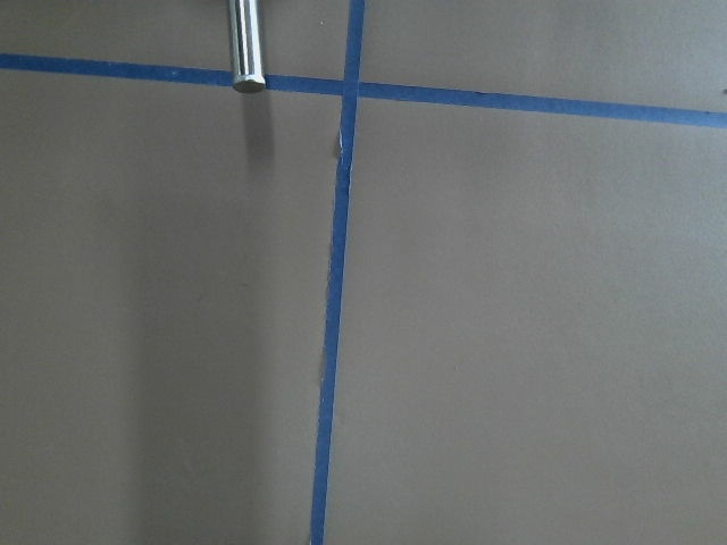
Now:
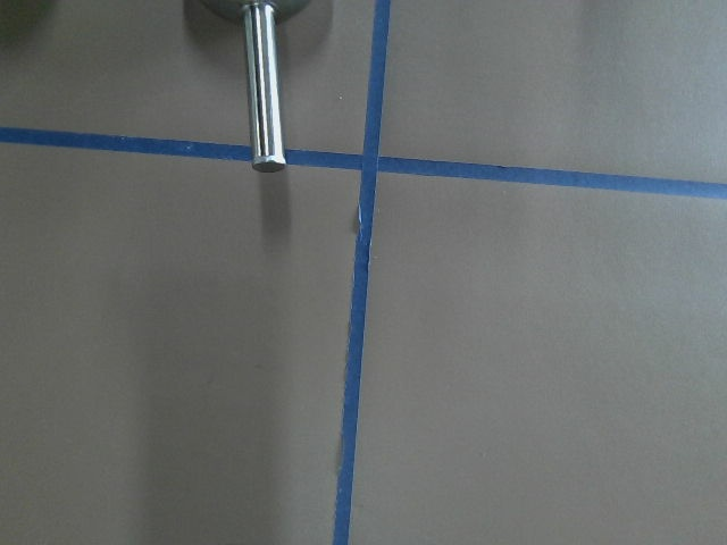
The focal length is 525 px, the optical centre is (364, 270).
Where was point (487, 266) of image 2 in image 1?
[464, 190]
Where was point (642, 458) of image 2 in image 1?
[606, 372]
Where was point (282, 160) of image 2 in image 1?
[261, 80]
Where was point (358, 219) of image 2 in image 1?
[339, 144]
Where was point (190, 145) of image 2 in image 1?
[175, 71]
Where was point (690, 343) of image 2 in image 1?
[656, 265]
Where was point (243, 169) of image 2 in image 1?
[227, 94]
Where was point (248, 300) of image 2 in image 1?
[234, 222]
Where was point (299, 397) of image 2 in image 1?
[284, 314]
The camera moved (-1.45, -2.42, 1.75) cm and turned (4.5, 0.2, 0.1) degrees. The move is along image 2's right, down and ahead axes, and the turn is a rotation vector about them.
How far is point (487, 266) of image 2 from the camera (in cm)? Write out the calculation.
Match in image 1: (464, 190)
Lens distortion: small
With the camera's turn undone = (464, 190) rotated by (-4.5, -0.2, -0.1) degrees = (461, 232)
Parallax in y = 232 - 266 = -34 px
Pixels from centre = 232 - 270 = -38 px
Depth = (focal length * move down - pixels from centre * move ahead) / parallax = (525 * (-2.42) - (-38) * 1.75) / (-34) = (-1270.5 - (-66.5)) / (-34) = -1204 / (-34) = 35.4 cm
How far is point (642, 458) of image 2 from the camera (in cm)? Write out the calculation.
Match in image 1: (606, 372)
Lens distortion: small
With the camera's turn undone = (606, 372) rotated by (-4.5, -0.2, -0.1) degrees = (608, 415)
Parallax in y = 415 - 458 = -43 px
Pixels from centre = 415 - 270 = 145 px
Depth = (focal length * move down - pixels from centre * move ahead) / parallax = (525 * (-2.42) - 145 * 1.75) / (-43) = (-1270.5 - 253.75) / (-43) = -1524.25 / (-43) = 35.4 cm
